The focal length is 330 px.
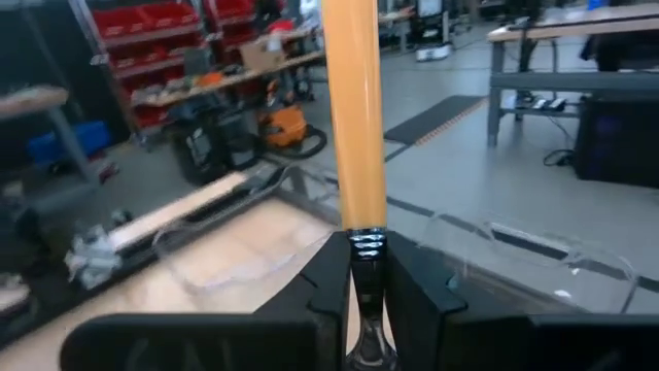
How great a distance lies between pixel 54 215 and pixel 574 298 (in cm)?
333.1

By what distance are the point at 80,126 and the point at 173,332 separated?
392.5 centimetres

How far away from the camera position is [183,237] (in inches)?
22.21

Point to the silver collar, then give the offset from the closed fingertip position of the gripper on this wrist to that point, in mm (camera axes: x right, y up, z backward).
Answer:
[368,250], offset (0, 0, 11)

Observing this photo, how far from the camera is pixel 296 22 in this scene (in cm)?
393.6

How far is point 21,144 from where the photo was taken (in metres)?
2.61

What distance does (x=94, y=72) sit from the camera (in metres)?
3.58

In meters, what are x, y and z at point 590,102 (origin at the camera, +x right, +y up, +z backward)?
(1.485, 0.482, -1.891)

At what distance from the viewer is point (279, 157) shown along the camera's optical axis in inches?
117.95

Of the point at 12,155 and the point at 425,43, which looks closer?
the point at 12,155

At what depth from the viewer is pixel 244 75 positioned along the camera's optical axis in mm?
2796

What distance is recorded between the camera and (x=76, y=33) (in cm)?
343.2

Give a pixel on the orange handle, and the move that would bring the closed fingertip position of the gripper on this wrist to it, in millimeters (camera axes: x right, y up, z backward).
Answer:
[351,113], offset (-4, 40, 9)

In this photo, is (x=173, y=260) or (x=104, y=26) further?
(x=104, y=26)

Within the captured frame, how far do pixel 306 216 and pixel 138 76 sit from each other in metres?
3.84

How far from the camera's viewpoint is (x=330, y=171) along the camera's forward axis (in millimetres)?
2583

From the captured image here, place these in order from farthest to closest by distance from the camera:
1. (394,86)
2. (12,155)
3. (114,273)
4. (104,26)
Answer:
(394,86)
(104,26)
(12,155)
(114,273)

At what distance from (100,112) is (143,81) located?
1.995ft

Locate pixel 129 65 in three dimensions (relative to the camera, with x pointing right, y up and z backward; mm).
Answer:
(-2143, 1292, -3523)
